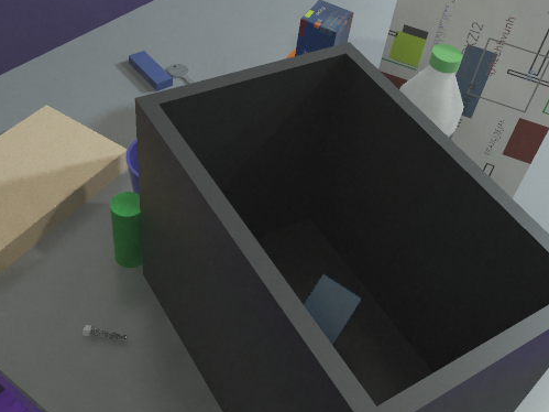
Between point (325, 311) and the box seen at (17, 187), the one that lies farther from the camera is the box seen at (17, 187).
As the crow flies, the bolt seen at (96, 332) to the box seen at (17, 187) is 17.8 cm.
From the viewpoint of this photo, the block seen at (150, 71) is 87.4 cm away.
